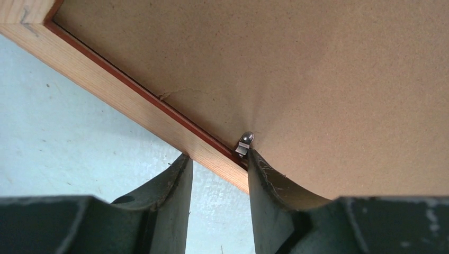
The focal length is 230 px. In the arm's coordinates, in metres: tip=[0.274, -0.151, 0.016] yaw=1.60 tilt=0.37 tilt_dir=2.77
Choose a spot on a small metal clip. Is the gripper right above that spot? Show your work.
Small metal clip: at (244, 143)
Going straight down, the gripper lands at: (223, 155)
Offset right in the image ≈ 0.014 m
Offset up in the image ≈ 0.009 m
Image right, in the arm's axes = (cos(yaw), sin(yaw)) = (cos(1.60), sin(1.60)) = (-0.029, 1.000)
Image up, in the arm's axes = (-sin(yaw), cos(yaw)) = (-1.000, -0.029)
Move = offset right * image right + offset up * image up = 0.014 * (-0.029, 1.000) + 0.009 * (-1.000, -0.029) = (-0.009, 0.014) m
Target = tip + move = (0.274, -0.151) + (-0.009, 0.014) = (0.265, -0.137) m
Length of the move = sqrt((-0.009)^2 + 0.014^2) = 0.017 m
Lined up (within 0.02 m)? 0.017 < 0.02, so yes
